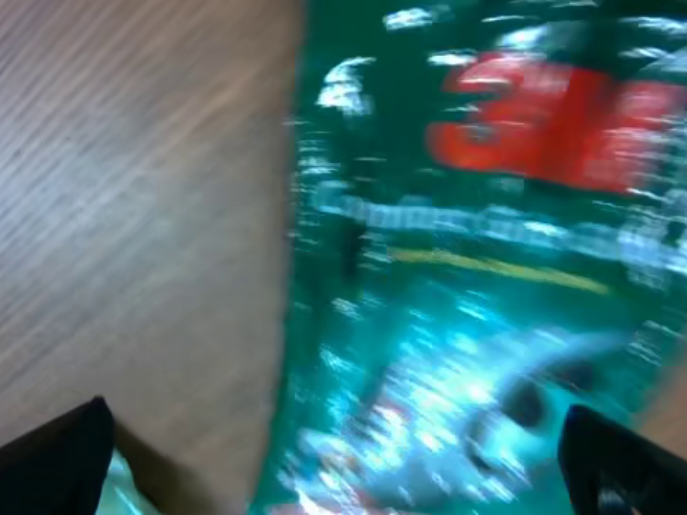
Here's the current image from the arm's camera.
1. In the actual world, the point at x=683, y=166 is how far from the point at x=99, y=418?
approx. 0.160 m
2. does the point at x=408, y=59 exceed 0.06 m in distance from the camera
yes
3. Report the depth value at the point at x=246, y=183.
approx. 0.141 m
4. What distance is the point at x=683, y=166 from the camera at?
approx. 0.131 m
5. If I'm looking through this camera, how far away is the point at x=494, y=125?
approx. 0.128 m
